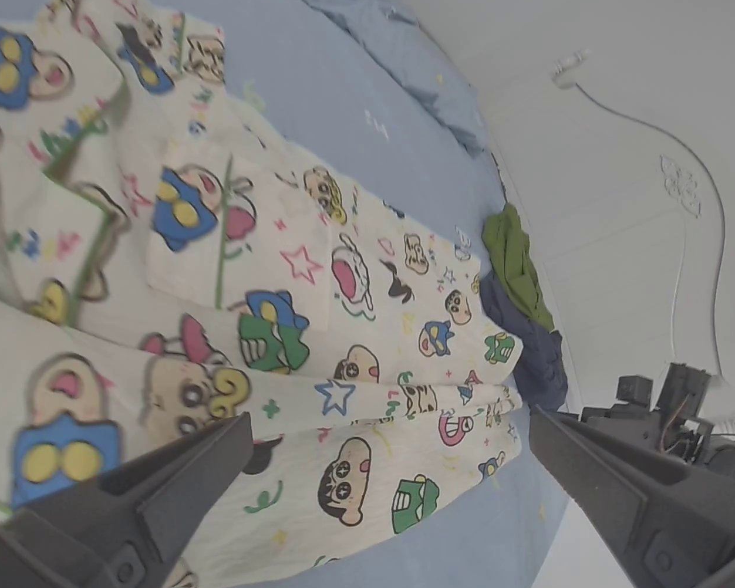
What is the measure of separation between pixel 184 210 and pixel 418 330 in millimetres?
216

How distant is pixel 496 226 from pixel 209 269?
556 mm

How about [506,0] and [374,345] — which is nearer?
[374,345]

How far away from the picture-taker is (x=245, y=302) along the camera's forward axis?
0.159 metres

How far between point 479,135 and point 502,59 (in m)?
0.881

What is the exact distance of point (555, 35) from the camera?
92.8cm

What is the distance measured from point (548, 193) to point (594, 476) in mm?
1079

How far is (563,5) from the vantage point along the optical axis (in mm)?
898

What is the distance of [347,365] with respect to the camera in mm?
205

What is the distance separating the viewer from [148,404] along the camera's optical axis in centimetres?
10.5

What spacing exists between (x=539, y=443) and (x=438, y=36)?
5.912 ft

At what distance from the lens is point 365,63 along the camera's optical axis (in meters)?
0.421

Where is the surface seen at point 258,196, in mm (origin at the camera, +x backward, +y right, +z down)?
(-180, -69, -60)

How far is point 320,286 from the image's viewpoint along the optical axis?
204 mm

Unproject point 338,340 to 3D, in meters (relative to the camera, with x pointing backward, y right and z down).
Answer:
(-0.206, -0.020, 0.031)

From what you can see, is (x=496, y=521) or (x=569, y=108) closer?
(x=496, y=521)

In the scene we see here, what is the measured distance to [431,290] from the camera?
0.335 m

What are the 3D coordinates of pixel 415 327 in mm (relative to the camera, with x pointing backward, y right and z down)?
(-280, 45, 31)

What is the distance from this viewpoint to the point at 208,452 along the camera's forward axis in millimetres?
71

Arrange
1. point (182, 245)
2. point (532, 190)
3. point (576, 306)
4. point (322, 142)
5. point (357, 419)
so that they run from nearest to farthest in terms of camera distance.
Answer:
1. point (182, 245)
2. point (357, 419)
3. point (322, 142)
4. point (576, 306)
5. point (532, 190)

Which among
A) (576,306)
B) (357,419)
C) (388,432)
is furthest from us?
(576,306)

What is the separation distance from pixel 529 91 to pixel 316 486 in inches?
57.01

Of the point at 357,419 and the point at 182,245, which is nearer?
the point at 182,245
